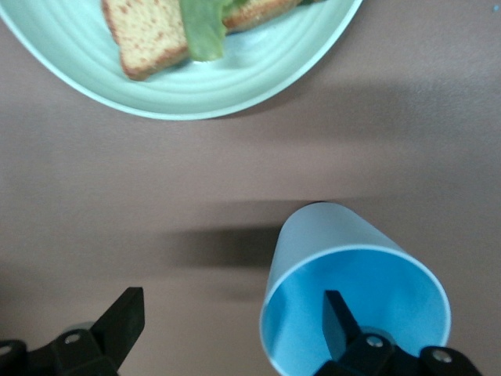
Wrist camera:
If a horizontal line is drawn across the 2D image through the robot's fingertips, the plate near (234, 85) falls above it.
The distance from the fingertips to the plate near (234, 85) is 12 cm.
